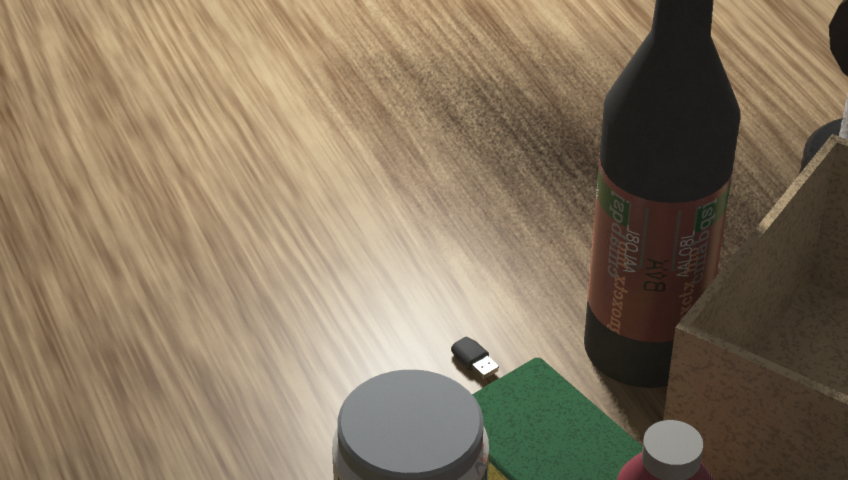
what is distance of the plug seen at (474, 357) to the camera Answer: About 110.8 cm from the camera.
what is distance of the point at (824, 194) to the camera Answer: About 111.4 cm from the camera.
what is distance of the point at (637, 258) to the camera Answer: About 103.6 cm from the camera.
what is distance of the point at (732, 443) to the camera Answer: About 100.1 cm from the camera.
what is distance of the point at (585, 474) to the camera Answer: About 100.7 cm from the camera.
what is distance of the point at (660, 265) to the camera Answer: About 103.5 cm from the camera.
